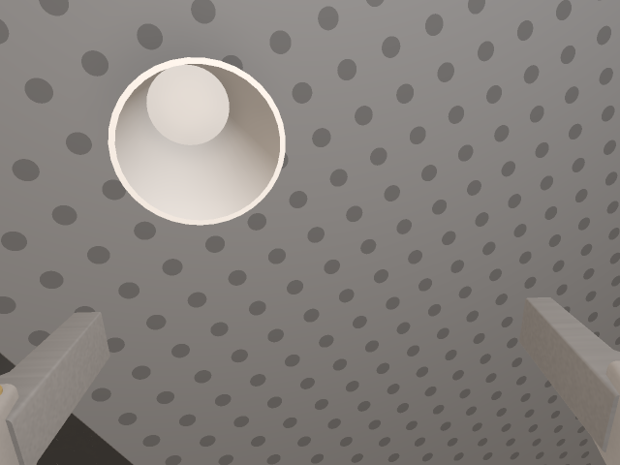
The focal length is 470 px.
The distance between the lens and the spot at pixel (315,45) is 34 centimeters.
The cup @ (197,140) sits 34 centimeters from the camera.
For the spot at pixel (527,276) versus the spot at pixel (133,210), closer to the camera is the spot at pixel (133,210).
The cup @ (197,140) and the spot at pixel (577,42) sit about 34 centimeters from each other.
